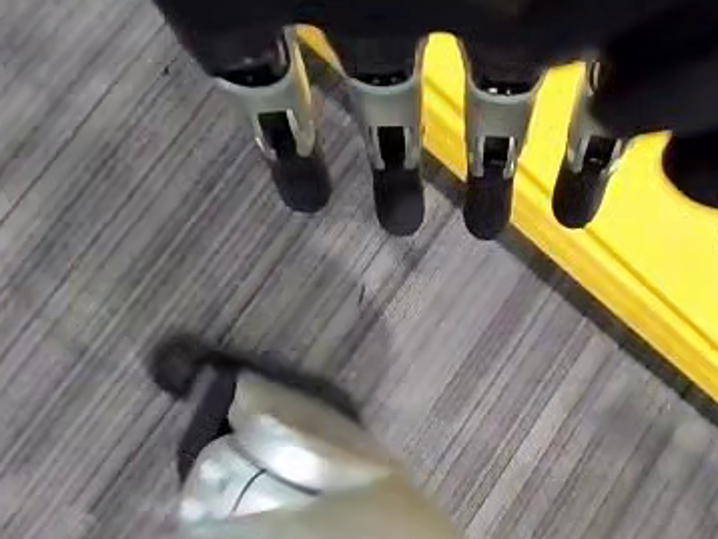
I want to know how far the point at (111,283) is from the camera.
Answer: 57.6 cm.
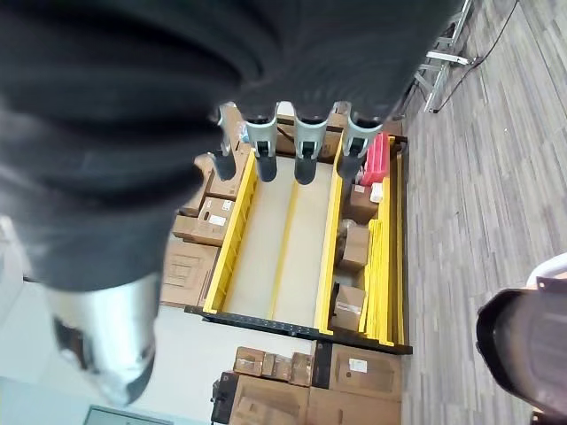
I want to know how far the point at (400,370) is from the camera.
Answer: 175.1 cm.
